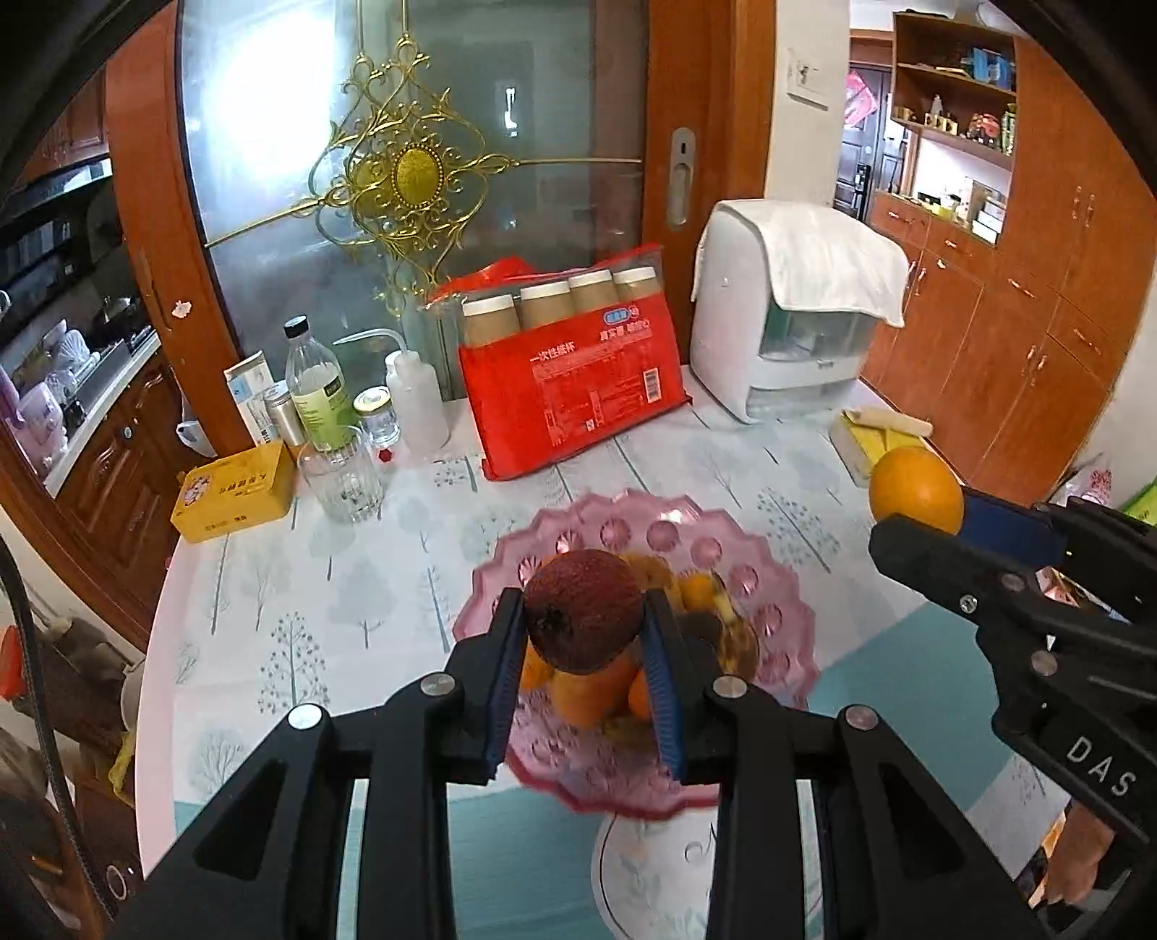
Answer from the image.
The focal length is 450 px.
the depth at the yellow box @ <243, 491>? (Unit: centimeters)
43.8
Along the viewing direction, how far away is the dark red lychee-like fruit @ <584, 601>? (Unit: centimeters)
10.3
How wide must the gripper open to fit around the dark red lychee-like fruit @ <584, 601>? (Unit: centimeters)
3.1
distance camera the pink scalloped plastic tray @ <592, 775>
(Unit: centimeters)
25.6
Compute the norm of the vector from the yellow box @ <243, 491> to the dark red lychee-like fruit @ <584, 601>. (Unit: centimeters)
53.2
